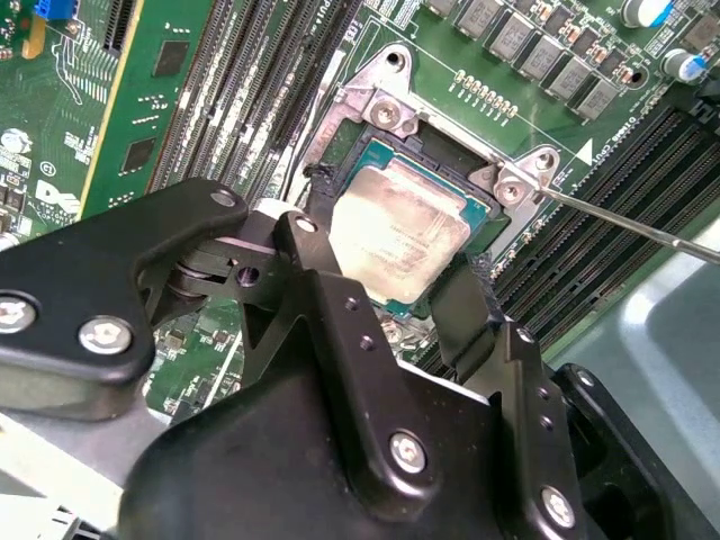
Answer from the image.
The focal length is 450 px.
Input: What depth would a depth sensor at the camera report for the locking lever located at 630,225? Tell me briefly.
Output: Close to 10.6 cm.
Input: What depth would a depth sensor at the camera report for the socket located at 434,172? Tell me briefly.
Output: Close to 14.0 cm.
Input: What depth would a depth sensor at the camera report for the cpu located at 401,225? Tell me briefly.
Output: Close to 14.4 cm.
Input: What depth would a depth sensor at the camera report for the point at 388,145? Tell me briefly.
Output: Close to 13.5 cm.
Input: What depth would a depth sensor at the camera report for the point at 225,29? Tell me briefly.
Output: Close to 12.0 cm.
